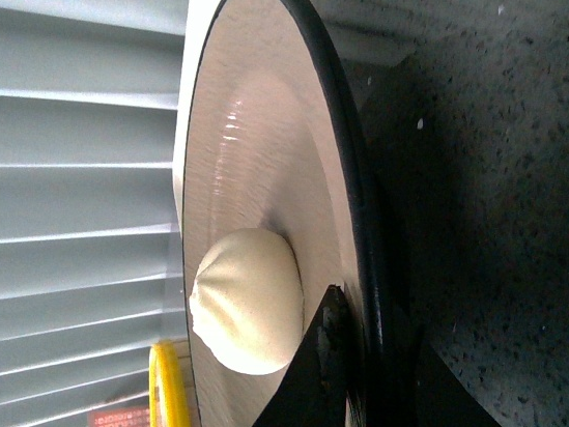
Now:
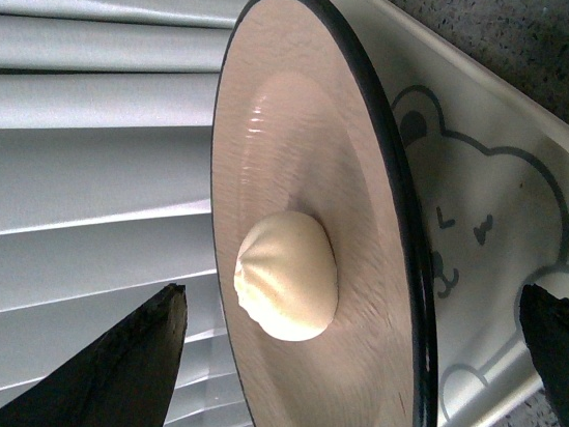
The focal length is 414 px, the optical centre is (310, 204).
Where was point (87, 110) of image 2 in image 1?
[84, 1]
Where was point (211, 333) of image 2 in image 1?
[169, 227]
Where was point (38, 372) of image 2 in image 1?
[25, 230]
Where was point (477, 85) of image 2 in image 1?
out of view
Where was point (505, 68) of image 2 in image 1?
out of view
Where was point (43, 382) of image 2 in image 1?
on the gripper
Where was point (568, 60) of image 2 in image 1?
out of view
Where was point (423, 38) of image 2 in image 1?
out of view
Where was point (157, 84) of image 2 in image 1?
out of view
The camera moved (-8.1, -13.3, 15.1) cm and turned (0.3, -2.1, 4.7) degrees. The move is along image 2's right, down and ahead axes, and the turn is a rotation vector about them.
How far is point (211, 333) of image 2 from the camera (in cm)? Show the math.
In image 1: (169, 227)
Lens distortion: small
With the camera's turn undone = (169, 227) rotated by (-0.3, 2.1, -4.7) degrees = (188, 240)
Parallax in y = 240 − 333 = -93 px
Pixels from centre = 240 − 204 = 36 px
Depth = (focal length × move down − pixels from centre × move ahead) ÷ parallax = (414 × (-13.3) − 36 × 15.1) ÷ (-93) = (-5506.2 − 543.6) ÷ (-93) = -6049.8 ÷ (-93) = 65.1 cm
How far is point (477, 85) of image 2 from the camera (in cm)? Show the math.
In image 1: out of view, so can't triangulate
Estimated depth ≈ 12.5 cm
